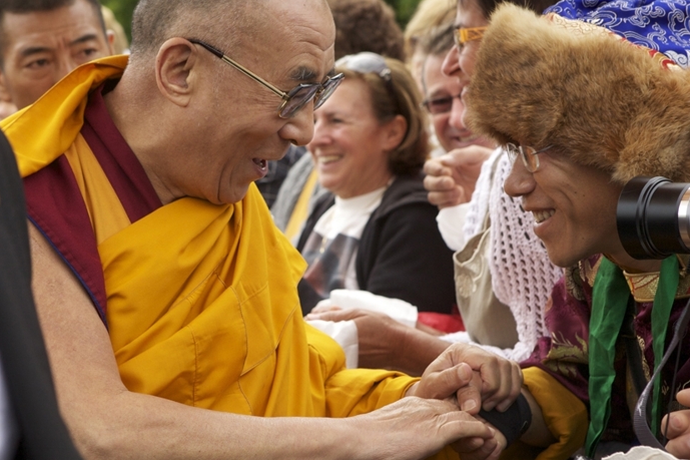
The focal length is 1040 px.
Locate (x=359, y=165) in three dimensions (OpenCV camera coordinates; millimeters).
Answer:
(59, -273, 4423)

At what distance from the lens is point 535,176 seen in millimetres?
2556

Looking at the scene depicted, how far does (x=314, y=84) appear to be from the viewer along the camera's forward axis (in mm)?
2563

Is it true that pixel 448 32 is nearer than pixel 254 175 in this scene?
No

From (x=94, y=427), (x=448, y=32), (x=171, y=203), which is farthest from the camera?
(x=448, y=32)

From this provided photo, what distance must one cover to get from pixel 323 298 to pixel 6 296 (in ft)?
9.68

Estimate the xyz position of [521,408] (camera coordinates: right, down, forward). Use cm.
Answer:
(46, 47, 276)

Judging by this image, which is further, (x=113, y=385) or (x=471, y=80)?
(x=471, y=80)

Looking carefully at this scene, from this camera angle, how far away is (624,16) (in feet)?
8.23

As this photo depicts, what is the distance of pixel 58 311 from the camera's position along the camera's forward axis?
7.11 ft

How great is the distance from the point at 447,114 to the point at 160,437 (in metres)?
2.59

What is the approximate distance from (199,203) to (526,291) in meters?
1.16

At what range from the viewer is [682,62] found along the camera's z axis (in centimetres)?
243

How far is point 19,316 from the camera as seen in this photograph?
132cm

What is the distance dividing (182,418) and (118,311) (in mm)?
289

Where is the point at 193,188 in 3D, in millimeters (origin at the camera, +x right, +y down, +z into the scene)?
(-373, -101, 2547)

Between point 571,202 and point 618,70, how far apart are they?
0.34 metres

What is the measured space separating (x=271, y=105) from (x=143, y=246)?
18.2 inches

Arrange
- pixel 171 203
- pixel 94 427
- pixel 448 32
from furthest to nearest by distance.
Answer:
pixel 448 32, pixel 171 203, pixel 94 427

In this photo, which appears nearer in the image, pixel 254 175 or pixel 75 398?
pixel 75 398

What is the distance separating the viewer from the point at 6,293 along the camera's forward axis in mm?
1309

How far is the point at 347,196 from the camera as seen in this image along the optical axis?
177 inches

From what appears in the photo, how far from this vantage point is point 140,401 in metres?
2.20
